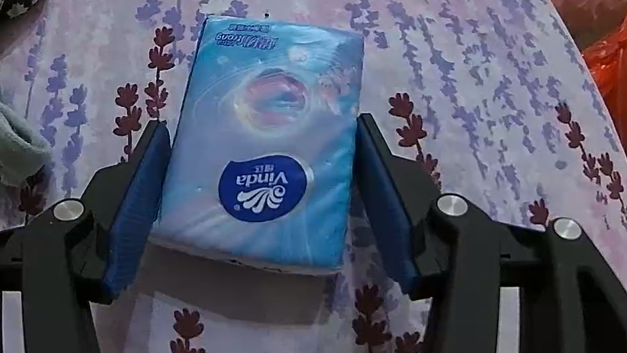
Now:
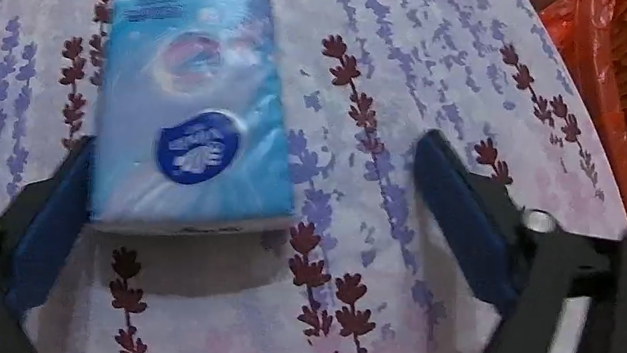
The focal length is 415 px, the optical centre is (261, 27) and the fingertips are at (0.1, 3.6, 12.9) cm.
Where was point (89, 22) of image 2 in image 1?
[145, 68]
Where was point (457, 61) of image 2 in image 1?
[516, 120]
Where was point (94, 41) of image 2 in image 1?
[150, 89]
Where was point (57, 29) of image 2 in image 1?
[108, 73]
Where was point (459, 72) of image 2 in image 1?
[517, 132]
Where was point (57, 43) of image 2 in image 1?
[109, 88]
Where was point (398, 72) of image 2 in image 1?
[462, 132]
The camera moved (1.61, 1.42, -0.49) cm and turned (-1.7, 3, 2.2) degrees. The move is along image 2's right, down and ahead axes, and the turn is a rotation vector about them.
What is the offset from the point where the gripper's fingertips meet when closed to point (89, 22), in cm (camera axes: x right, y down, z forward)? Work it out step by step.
Same point in image 1: (145, 68)
Lens distortion: small
Without the rotation = (145, 68) rotated by (1.7, -3, -2.2) degrees = (123, 61)
Parallax in y = 61 − 22 = 39 px
Pixels from centre = 61 − 27 = 34 px
Depth = (focal length × move down − pixels from centre × move ahead) / parallax = (415 × 1.42 − 34 × (-0.49)) / 39 = (589.3 − (-16.66)) / 39 = 605.96 / 39 = 15.5 cm
Right of the camera ≈ -6.8 cm
Down from the camera ≈ -0.2 cm
From the fingertips = (right, down, depth) − fingertips = (-6.8, -0.2, 15.5) − (0.1, 3.6, 12.9) = (-6.9, -3.8, 2.6) cm
Between the fingers? no
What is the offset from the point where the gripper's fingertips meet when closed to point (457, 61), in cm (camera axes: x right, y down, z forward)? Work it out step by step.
Same point in image 1: (516, 120)
Lens distortion: too large to triangulate
Depth by eye ≈ 13.8 cm
Right of the camera ≈ 7.1 cm
Down from the camera ≈ 1.2 cm
From the fingertips = (right, down, depth) − fingertips = (7.1, 1.2, 13.8) − (0.1, 3.6, 12.9) = (7.0, -2.4, 0.9) cm
Between the fingers? no
